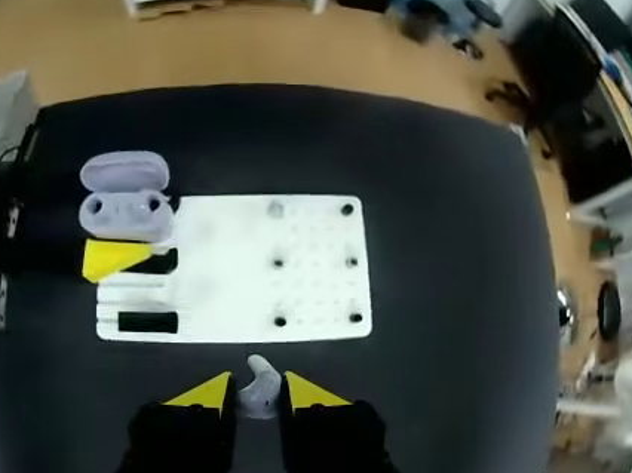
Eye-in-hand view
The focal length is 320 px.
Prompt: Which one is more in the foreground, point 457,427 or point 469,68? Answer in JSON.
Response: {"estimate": "point 457,427"}

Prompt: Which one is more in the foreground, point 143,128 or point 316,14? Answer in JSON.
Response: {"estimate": "point 143,128"}

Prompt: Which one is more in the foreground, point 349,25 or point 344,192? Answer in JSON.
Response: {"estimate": "point 344,192"}

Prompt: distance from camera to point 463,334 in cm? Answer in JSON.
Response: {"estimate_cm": 35.7}

